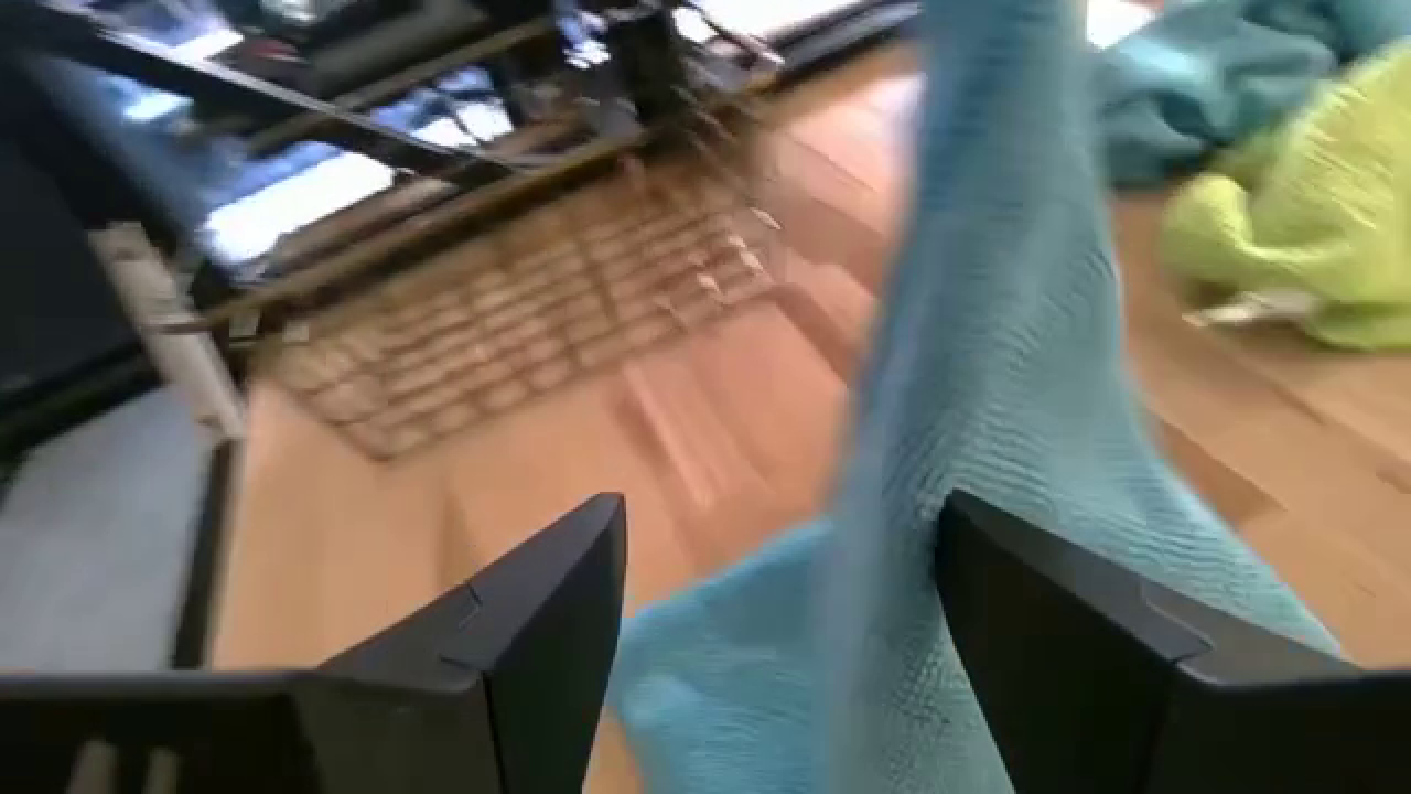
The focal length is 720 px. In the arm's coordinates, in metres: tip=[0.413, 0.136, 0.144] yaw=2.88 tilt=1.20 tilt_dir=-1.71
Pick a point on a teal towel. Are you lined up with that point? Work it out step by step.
Teal towel: pixel (1207, 76)
Spot straight below the gripper: below the image
Offset right in the image ≈ 0.217 m
Offset up in the image ≈ 0.310 m
Image right, in the arm's axes = (cos(yaw), sin(yaw)) = (cos(2.88), sin(2.88)) = (-0.966, 0.259)
Image up, in the arm's axes = (-sin(yaw), cos(yaw)) = (-0.259, -0.966)
Move = offset right · image right + offset up · image up = 0.217 · (-0.966, 0.259) + 0.310 · (-0.259, -0.966) = (-0.290, -0.243) m
Goal = tip + move = (0.413, 0.136) + (-0.290, -0.243) = (0.123, -0.107) m
Length of the move = √((-0.290)² + (-0.243)²) = 0.378 m
Lined up (within 0.02 m)? 0.378 ≥ 0.02, so no
